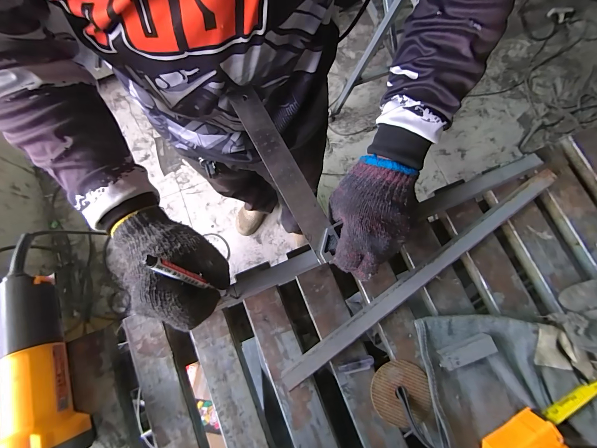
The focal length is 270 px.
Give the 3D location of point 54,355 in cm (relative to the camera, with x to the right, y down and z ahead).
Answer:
(-28.3, 15.2, 31.7)

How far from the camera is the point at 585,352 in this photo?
0.32 meters

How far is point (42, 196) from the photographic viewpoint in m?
1.24

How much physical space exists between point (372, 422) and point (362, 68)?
1.15m

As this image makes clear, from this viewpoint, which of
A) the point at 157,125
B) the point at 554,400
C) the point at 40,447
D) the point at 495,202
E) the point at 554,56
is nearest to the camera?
the point at 40,447

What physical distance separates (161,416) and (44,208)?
1.36 meters

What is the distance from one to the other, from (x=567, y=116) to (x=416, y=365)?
63.55 inches

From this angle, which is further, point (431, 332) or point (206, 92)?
point (431, 332)

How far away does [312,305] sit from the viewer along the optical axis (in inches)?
14.18

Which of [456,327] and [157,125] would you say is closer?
[456,327]

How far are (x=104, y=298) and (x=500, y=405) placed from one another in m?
1.36

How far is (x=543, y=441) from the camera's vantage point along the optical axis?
28.8cm

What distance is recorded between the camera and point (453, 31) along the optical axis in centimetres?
25.7

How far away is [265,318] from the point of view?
357 millimetres

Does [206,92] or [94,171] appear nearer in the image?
[94,171]

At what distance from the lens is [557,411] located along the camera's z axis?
0.996 ft

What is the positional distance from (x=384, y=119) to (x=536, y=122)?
1.50m

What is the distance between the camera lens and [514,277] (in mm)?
365

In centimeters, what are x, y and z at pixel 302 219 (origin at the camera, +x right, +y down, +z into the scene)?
(0.5, -0.5, 31.7)

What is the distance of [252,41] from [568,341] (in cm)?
48.3

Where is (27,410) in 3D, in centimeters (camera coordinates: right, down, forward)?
(-28.2, 19.4, 28.3)

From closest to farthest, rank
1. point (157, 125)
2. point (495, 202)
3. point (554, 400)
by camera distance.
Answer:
point (554, 400) < point (495, 202) < point (157, 125)

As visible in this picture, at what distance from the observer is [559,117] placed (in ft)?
4.24
